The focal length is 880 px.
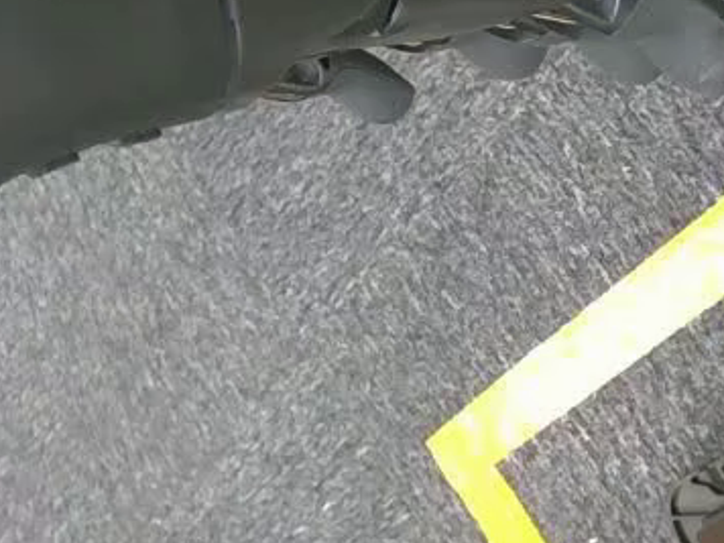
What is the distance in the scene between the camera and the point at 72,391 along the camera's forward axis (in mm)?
1250

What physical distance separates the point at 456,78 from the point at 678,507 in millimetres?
412

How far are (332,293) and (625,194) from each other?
1.126 ft

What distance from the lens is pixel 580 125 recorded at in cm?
70.0

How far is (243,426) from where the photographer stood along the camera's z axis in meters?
1.03

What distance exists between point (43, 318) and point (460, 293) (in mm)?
690

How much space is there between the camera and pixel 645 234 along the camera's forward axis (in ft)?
2.20

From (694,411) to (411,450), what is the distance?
308 mm

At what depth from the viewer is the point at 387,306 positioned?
866 millimetres

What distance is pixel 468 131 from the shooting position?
77.8 cm

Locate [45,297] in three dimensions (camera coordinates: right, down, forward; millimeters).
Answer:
(-410, 40, 1256)

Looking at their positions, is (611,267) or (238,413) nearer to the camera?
(611,267)

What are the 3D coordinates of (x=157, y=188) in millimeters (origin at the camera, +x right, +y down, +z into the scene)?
(-226, -92, 1075)

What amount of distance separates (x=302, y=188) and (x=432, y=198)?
0.545 ft

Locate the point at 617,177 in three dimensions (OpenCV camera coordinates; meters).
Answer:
(0.203, -0.075, 0.683)

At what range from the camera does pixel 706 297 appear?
0.64m

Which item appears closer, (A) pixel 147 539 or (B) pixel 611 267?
(B) pixel 611 267

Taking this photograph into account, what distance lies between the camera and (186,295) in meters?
1.07

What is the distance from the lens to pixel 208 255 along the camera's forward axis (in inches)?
40.58

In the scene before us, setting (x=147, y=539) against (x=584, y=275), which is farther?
(x=147, y=539)

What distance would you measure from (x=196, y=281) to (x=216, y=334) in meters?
0.07
